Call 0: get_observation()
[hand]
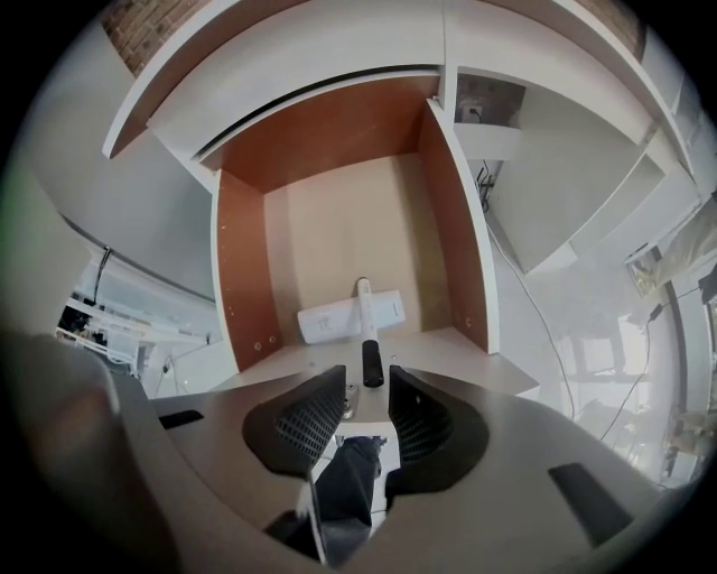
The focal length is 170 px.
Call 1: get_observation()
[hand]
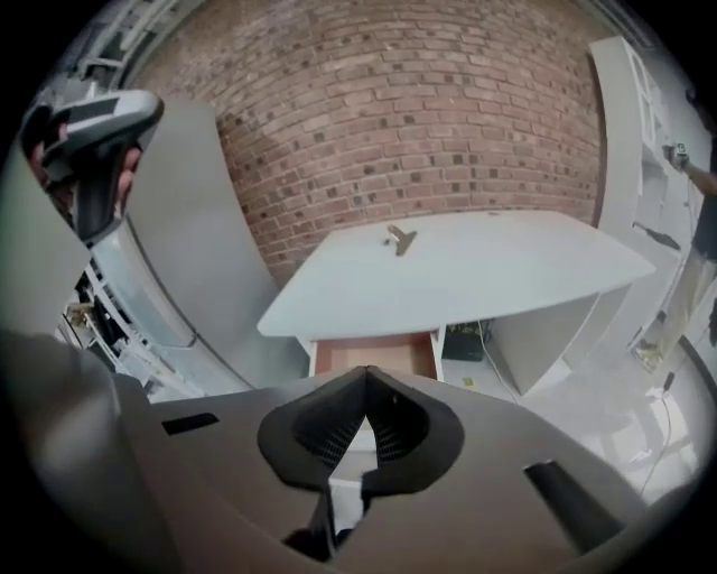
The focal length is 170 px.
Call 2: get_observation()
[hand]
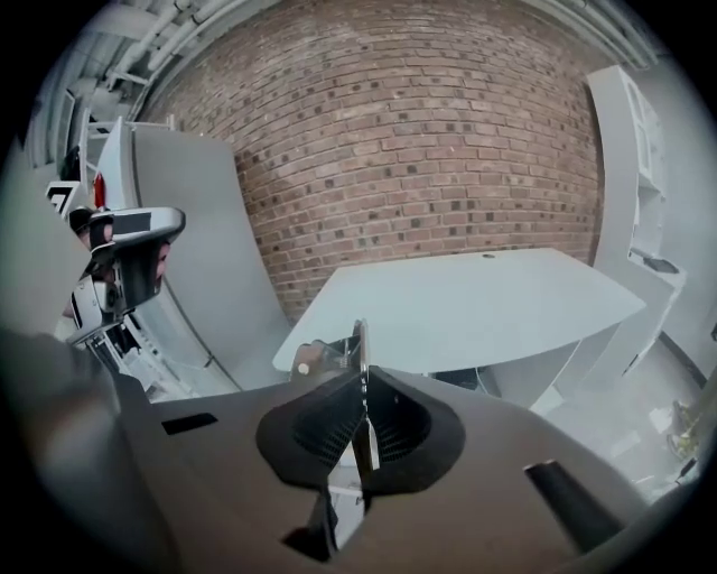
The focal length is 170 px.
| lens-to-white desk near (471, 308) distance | 39.1 cm |
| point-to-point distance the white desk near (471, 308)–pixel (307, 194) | 78.6 cm |
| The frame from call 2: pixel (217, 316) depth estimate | 51.6 cm |
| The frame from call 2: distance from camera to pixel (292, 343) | 39.1 cm |
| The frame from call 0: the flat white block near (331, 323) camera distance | 22.3 cm |
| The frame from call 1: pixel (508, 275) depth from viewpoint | 26.4 cm |
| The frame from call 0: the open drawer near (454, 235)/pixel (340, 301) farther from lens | pixel (340, 301) |
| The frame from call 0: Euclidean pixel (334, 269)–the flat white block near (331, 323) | 7.5 cm |
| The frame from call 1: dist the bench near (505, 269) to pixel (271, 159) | 91.1 cm |
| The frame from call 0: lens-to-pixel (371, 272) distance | 23.1 cm |
